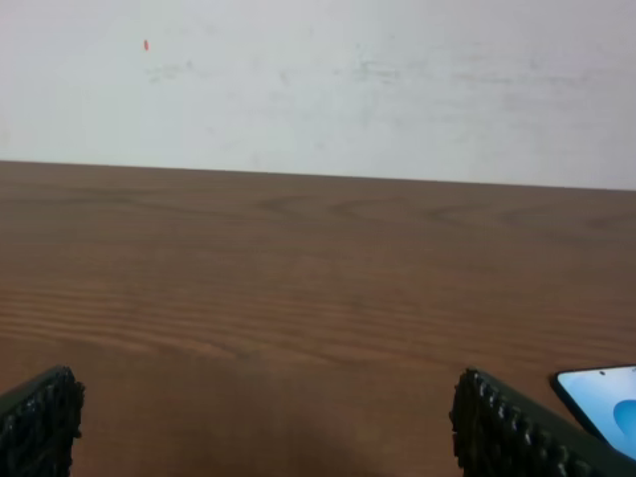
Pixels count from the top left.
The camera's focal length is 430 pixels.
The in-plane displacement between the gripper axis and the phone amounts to 9.2 in right and 5.9 in down.
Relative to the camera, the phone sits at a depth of 11.0 in.
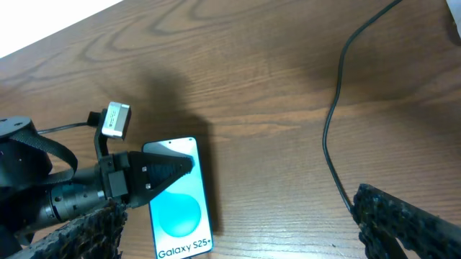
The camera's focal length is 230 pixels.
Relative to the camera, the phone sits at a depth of 12.1 in.
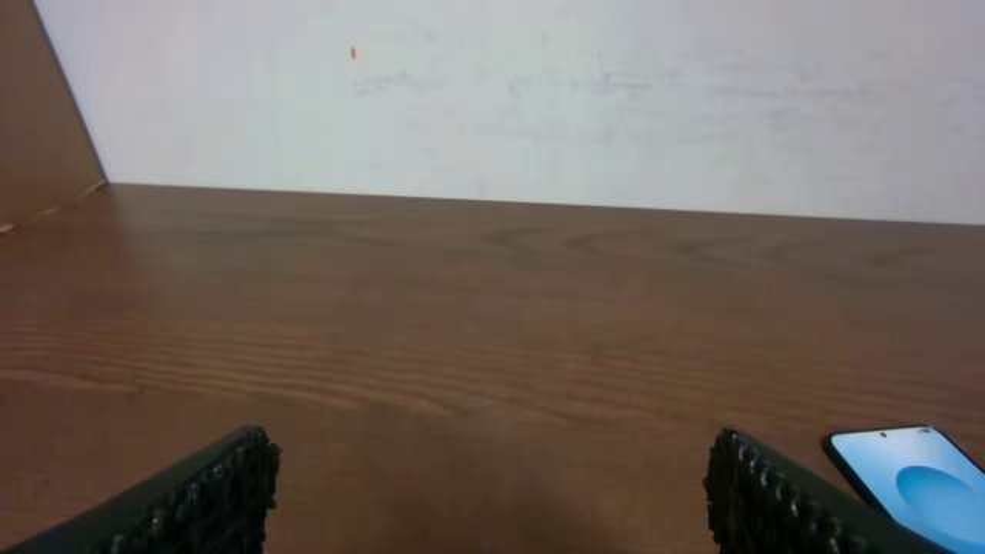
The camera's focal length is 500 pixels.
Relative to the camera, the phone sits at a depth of 11.0 in.
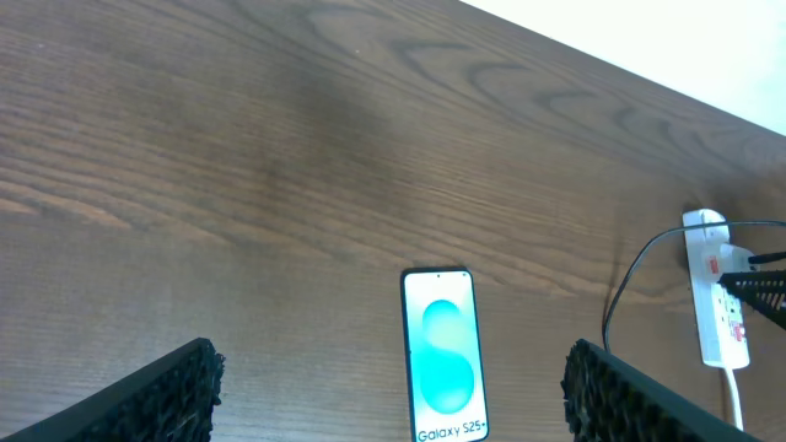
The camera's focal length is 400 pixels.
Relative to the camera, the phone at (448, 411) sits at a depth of 14.1 in.
